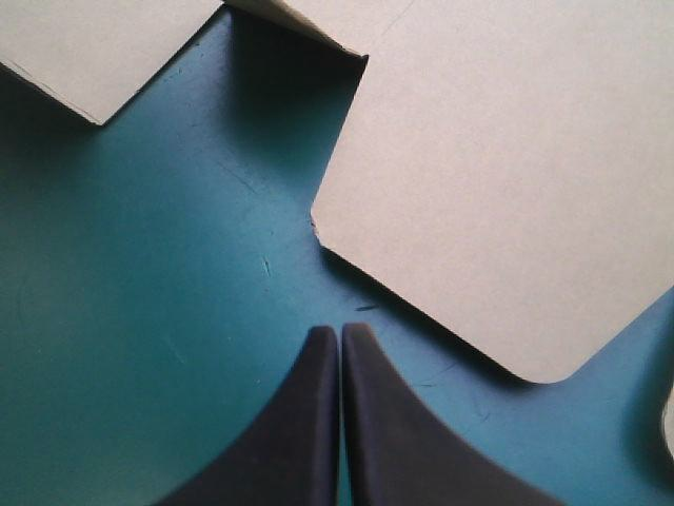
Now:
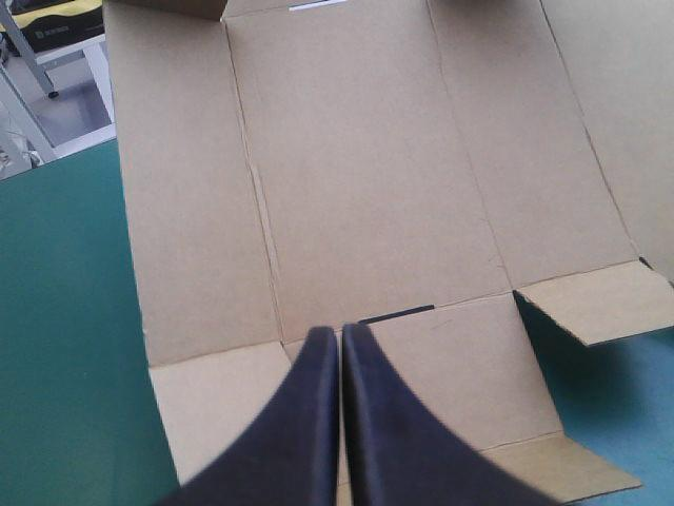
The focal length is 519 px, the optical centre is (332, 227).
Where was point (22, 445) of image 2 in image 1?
out of view
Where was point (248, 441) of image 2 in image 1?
on the gripper
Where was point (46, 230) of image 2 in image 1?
out of view
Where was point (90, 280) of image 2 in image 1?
out of view
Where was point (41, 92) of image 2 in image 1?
out of view
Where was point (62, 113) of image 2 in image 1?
out of view
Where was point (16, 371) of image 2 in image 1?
out of view
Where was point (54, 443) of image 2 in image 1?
out of view
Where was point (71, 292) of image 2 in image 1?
out of view
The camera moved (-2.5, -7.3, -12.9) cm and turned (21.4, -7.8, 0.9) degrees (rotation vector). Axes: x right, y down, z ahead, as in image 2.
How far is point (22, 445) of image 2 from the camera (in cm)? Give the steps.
Same point in image 1: out of view, so can't triangulate
Estimated depth ≈ 42.0 cm
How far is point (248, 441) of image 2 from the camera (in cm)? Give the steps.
Same point in image 1: it moves with the camera, so can't triangulate
Estimated depth ≈ 7.4 cm
